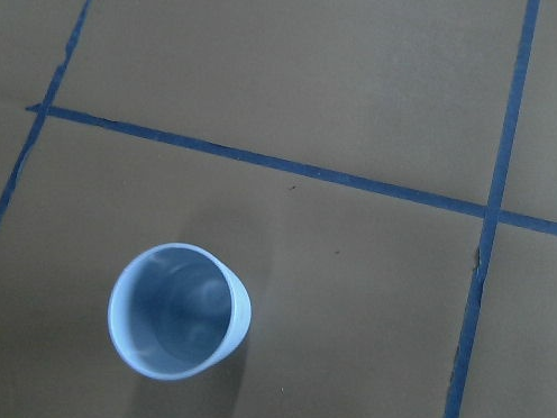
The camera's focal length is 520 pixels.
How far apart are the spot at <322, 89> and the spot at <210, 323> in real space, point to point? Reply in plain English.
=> Roughly 21.4 cm in a straight line.
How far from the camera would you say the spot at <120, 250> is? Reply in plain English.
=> Maybe 43.6 cm.
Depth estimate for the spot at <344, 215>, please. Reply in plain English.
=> Close to 41.6 cm.
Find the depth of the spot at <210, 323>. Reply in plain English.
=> 40.7 cm or so.
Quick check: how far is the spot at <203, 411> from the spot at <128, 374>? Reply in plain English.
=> approx 6.6 cm
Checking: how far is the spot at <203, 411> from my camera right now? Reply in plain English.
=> About 39.8 cm.
